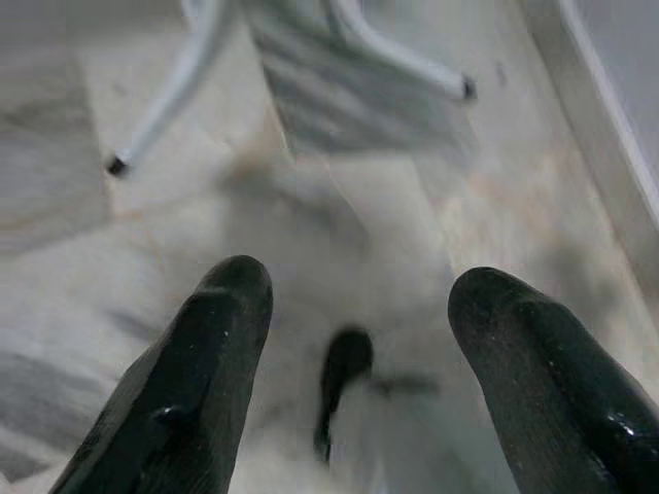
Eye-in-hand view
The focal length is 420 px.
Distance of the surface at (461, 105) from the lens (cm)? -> About 76 centimetres.
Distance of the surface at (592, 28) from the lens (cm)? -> About 69 centimetres.
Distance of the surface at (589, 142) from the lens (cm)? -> About 73 centimetres.
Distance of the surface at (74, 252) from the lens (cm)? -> About 64 centimetres.
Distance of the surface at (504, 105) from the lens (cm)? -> About 76 centimetres.
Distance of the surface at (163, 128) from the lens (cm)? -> About 69 centimetres.
